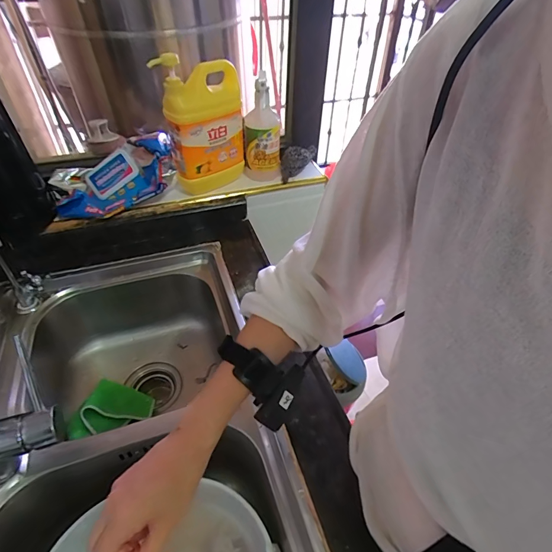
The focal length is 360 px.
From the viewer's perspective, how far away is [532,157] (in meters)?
0.172

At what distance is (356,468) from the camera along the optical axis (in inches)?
15.43

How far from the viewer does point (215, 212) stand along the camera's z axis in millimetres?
758

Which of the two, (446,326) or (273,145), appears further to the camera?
(273,145)

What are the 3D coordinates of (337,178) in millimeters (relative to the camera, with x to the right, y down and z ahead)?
(54, -84, 311)

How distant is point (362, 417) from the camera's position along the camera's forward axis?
0.401m

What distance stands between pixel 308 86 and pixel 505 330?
0.772m

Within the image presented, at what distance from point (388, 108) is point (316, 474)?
385 mm

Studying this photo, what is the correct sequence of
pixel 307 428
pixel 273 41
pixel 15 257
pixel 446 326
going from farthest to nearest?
pixel 273 41 > pixel 15 257 > pixel 307 428 > pixel 446 326

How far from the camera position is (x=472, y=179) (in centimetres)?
19.9

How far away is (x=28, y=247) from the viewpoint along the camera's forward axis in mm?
657

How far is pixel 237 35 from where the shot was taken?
97.6 cm

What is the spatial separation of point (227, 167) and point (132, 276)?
0.954 ft

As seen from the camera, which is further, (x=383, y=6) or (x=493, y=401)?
(x=383, y=6)

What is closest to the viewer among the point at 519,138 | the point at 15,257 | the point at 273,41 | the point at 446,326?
the point at 519,138

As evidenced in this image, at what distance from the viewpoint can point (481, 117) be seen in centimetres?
19.4

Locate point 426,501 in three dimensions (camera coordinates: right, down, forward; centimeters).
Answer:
(11.2, 16.8, 26.8)

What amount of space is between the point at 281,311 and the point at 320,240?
86mm

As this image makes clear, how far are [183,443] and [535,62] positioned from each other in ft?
1.230

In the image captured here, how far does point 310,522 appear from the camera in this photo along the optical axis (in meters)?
0.384

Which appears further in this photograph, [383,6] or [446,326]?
[383,6]

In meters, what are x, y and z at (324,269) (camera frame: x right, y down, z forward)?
(0.048, -0.006, 0.350)

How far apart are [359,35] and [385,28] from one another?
7.31 inches
